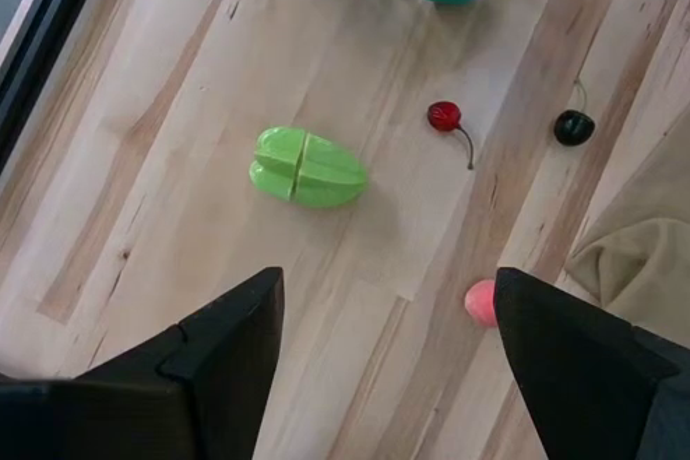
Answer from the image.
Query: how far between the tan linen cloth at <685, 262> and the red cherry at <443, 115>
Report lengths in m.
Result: roughly 0.194 m
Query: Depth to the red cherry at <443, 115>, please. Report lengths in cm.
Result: Its depth is about 31.6 cm.
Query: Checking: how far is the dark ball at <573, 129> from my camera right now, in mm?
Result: Depth: 312 mm.
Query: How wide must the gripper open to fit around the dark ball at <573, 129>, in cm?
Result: 2.6 cm wide.
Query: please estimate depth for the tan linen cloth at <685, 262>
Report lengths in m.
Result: The camera is 0.307 m from the tan linen cloth at <685, 262>.
